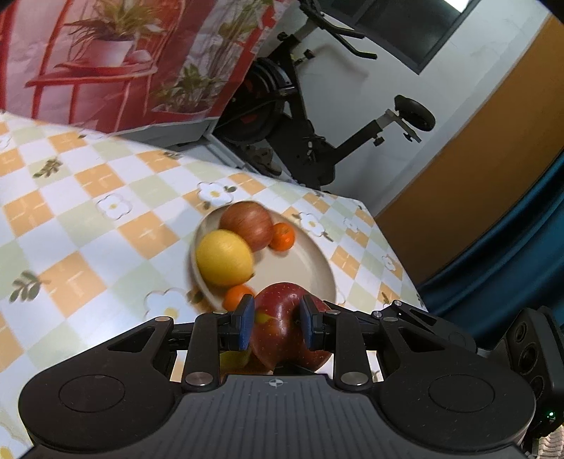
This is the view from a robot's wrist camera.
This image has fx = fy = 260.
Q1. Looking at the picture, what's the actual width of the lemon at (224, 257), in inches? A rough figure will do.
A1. 2 inches

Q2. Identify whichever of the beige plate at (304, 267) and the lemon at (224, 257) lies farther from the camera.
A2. the beige plate

